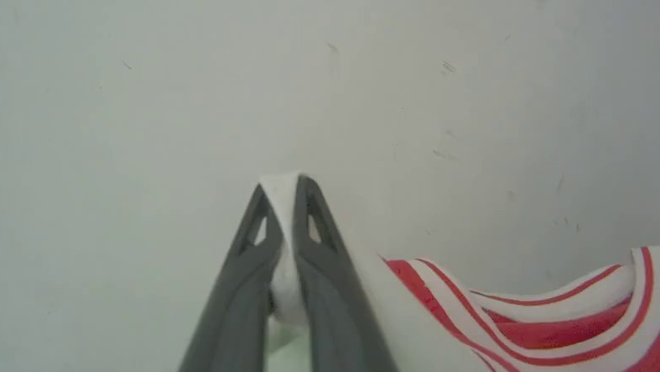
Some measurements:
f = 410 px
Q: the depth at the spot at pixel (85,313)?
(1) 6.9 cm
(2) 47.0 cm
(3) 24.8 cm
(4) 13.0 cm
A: (2) 47.0 cm
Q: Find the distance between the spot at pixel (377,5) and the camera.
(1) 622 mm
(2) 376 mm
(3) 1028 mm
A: (2) 376 mm
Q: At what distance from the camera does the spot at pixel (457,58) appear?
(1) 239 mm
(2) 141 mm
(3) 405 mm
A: (3) 405 mm
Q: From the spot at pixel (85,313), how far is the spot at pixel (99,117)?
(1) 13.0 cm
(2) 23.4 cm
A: (2) 23.4 cm
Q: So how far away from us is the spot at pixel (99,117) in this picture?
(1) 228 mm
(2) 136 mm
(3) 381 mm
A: (3) 381 mm
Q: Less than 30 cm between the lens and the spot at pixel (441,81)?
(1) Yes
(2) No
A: (2) No
